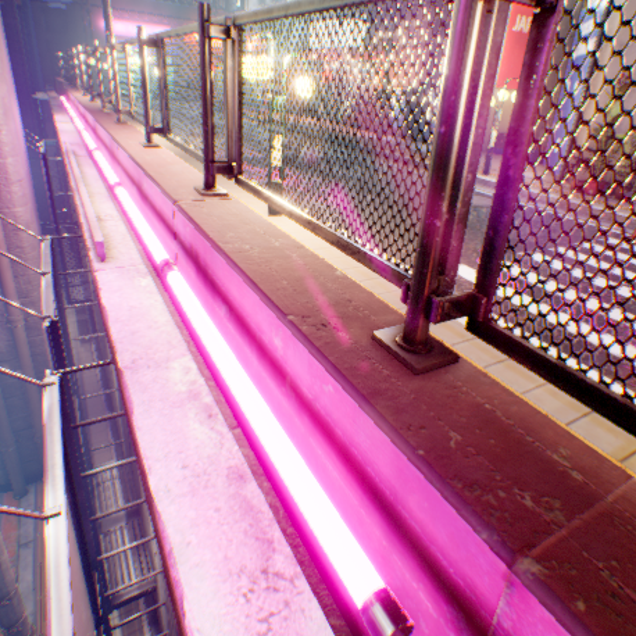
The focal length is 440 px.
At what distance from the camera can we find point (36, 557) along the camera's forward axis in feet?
27.8

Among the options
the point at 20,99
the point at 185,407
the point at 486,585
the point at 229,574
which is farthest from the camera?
the point at 20,99

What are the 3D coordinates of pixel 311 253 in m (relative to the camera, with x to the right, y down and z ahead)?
(-0.03, -0.37, 2.45)

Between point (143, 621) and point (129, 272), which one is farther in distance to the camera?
point (143, 621)

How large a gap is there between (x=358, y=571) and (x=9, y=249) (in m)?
8.56

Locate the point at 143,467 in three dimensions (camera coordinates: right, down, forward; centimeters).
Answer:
(-84, 71, 229)

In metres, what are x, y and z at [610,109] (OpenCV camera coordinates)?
(6.74, -4.83, 9.44)

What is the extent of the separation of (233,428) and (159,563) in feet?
13.3

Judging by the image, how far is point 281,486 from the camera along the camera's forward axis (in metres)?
2.17

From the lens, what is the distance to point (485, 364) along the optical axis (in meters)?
3.42

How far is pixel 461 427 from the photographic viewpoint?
1282mm

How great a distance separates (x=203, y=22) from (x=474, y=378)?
9.65 feet

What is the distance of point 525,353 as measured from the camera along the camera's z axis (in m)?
1.39

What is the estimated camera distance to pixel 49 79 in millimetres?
33359

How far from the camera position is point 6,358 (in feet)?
27.8

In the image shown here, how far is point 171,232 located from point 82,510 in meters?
2.70

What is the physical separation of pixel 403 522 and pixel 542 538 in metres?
0.39

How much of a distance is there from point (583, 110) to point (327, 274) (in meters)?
13.1

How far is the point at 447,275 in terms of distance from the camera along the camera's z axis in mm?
1646

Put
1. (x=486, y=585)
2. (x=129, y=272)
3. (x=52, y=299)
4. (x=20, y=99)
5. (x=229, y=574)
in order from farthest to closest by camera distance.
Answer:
(x=20, y=99), (x=52, y=299), (x=129, y=272), (x=229, y=574), (x=486, y=585)

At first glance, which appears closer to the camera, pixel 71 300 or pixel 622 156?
pixel 622 156

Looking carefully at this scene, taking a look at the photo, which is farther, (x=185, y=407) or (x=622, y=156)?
(x=185, y=407)

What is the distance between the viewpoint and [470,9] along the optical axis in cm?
107
